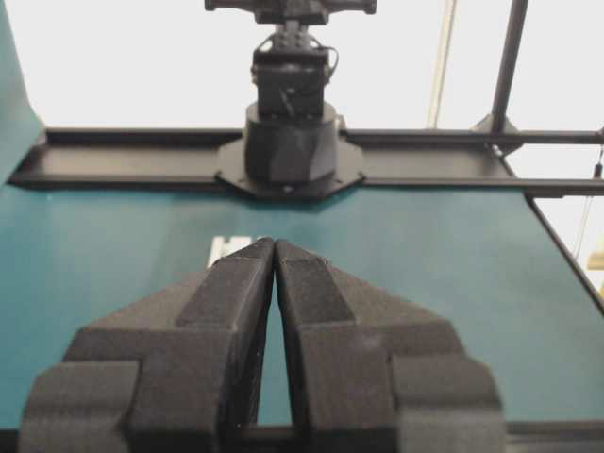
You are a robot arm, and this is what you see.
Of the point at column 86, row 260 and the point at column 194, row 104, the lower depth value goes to the point at column 86, row 260.
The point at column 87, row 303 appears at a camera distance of 0.59 m.
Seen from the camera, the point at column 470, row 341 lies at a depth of 0.55 m.
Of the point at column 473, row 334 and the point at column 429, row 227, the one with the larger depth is the point at column 429, row 227.
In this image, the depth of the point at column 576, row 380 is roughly 0.51 m.
